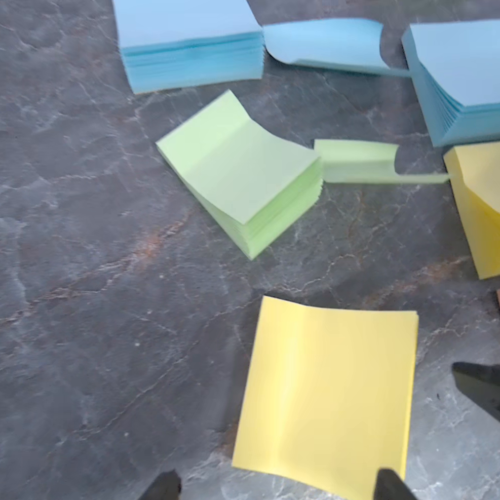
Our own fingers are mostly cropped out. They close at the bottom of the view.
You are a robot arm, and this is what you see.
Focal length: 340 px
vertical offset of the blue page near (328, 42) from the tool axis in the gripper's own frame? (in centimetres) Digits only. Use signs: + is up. 12.5
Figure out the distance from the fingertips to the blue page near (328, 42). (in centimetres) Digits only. 23.8
